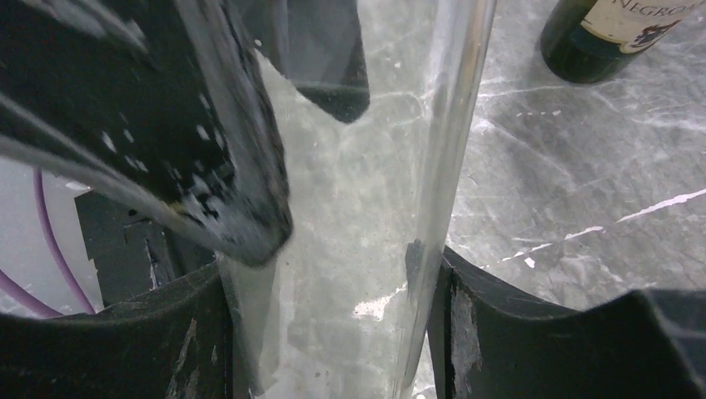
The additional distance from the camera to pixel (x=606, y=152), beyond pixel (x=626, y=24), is 73 millimeters.
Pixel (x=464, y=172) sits 310 millimeters from the camera.
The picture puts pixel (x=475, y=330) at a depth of 75 millimeters.
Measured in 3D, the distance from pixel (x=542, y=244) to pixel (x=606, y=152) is 94 millimeters.
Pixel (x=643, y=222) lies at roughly 285 millimeters from the camera.
